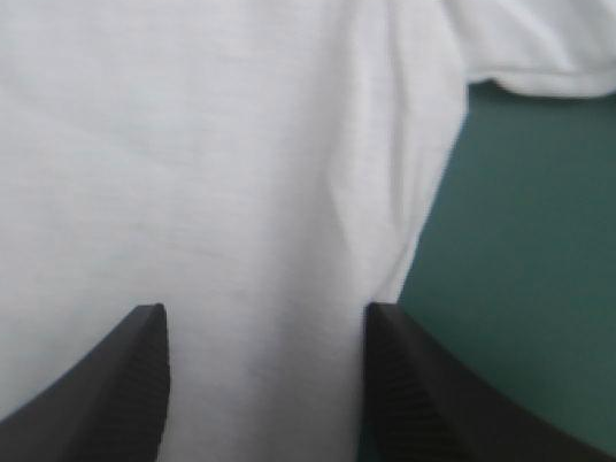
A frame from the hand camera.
To line the hand up with the T-shirt near (178,121), how far left or right, and how far up or down? Reply in plain English.
=> 20 mm left and 43 mm up, then it's aligned.
What forward advance puts the fingertips level with the T-shirt near (178,121)? Reply in plain English.
=> 28 mm ahead.
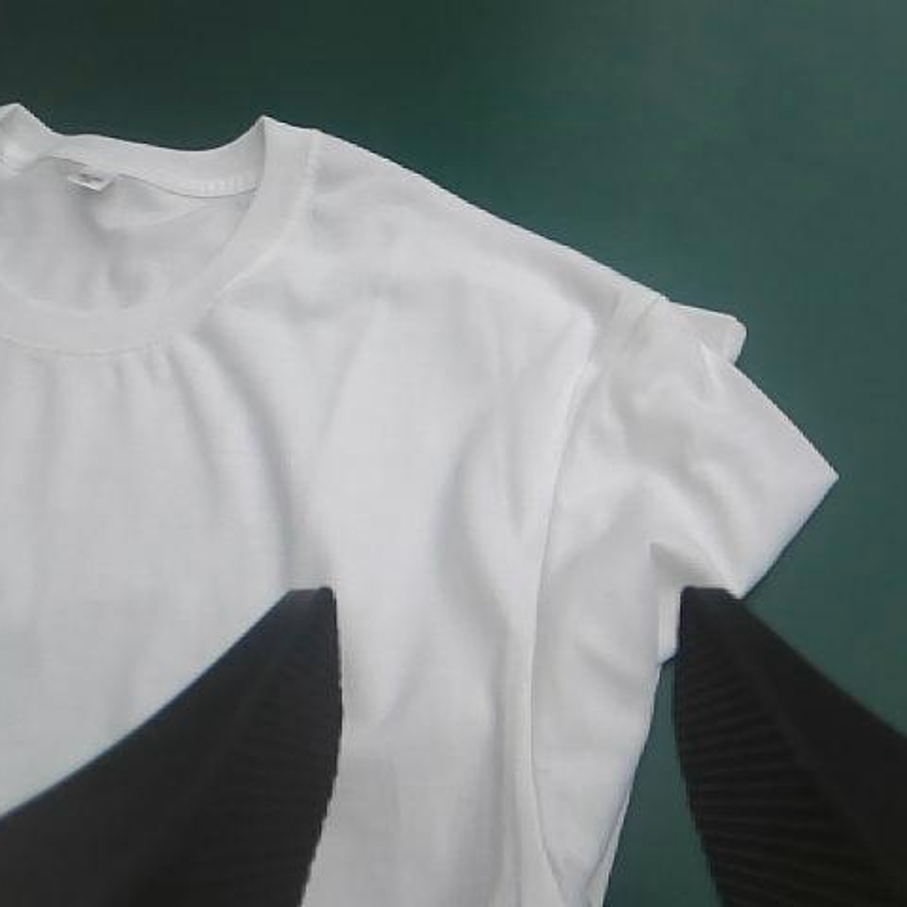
What forward advance puts the fingertips level with the collar near (142,244)? Reply in plain English.
=> 310 mm ahead.
